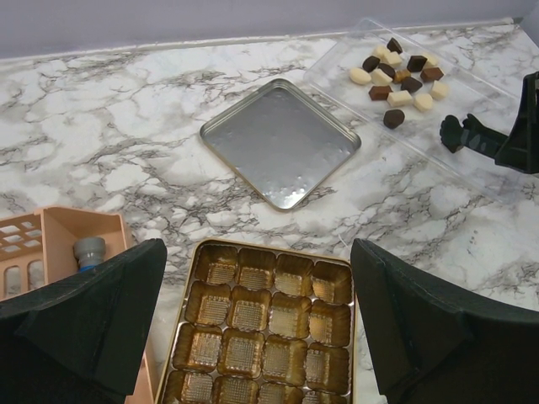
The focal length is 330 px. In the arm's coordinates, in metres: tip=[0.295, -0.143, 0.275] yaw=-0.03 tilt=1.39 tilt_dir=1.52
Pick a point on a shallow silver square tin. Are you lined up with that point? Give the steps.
Shallow silver square tin: pixel (283, 143)
Going straight down, the gripper lands at: (243, 327)
Gap right in the picture ≈ 0.050 m
Gap up in the picture ≈ 0.273 m
Picture right, in the arm's axes = (cos(yaw), sin(yaw)) = (cos(-0.03), sin(-0.03)) = (1.000, -0.030)
Picture up, in the arm's axes = (-sin(yaw), cos(yaw)) = (0.030, 1.000)
Move = gap right × picture right + gap up × picture up = 0.050 × (1.000, -0.030) + 0.273 × (0.030, 1.000) = (0.058, 0.272) m
Goal = tip + move = (0.295, -0.143) + (0.058, 0.272) = (0.353, 0.129) m
Distance to move = √(0.058² + 0.272²) = 0.278 m
Lined up (within 0.02 m)? 0.278 ≥ 0.02, so no
